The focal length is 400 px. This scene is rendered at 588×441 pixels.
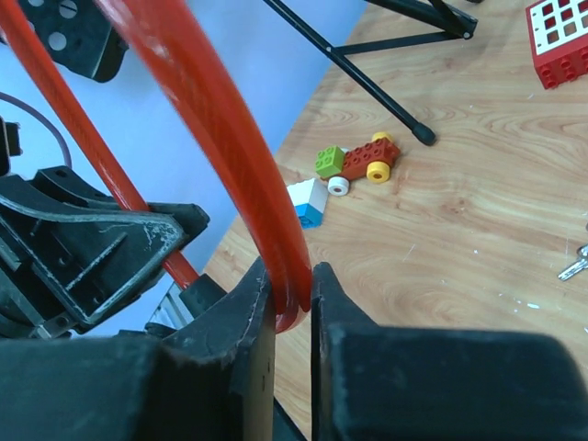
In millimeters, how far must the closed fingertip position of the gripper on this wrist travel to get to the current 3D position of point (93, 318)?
140

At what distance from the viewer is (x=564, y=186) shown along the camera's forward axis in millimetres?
318

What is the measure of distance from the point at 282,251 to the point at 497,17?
1.704ft

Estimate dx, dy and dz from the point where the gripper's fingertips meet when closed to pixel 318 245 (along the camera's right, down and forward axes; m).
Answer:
(0.031, 0.016, 0.363)

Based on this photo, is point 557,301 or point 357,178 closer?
point 557,301

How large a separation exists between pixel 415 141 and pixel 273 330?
43.1cm

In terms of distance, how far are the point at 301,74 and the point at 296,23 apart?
324 millimetres

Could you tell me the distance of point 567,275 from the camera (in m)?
0.285

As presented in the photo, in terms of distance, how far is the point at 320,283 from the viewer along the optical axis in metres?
0.113

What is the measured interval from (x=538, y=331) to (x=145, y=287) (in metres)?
0.276

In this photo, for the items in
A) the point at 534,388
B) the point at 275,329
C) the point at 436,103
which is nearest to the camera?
the point at 534,388

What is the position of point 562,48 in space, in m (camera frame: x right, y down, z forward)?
(0.245, -0.157, 0.344)

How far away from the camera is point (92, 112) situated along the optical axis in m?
0.630

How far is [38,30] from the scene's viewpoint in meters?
0.513

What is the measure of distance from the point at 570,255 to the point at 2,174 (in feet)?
1.331

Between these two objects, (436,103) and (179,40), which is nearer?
(179,40)

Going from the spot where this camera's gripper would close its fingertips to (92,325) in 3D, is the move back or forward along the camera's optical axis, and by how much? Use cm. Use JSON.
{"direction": "forward", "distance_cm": 8.1}

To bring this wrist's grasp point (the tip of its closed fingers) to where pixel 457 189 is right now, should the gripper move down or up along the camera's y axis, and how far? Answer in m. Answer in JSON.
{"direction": "up", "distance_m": 0.049}

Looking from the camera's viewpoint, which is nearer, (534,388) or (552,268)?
(534,388)

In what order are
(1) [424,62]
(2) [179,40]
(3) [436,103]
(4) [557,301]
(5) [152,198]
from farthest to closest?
1. (5) [152,198]
2. (1) [424,62]
3. (3) [436,103]
4. (4) [557,301]
5. (2) [179,40]

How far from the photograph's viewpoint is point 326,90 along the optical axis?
0.702 m

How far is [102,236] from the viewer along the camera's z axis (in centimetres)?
22.1

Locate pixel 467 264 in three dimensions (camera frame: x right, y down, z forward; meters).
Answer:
(0.157, 0.040, 0.349)

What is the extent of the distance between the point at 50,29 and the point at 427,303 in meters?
0.561

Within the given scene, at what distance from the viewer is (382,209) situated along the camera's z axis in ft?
1.507

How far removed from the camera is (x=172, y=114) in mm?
687

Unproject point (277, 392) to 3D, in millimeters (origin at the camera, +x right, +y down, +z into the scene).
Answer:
(-3, 37, 86)
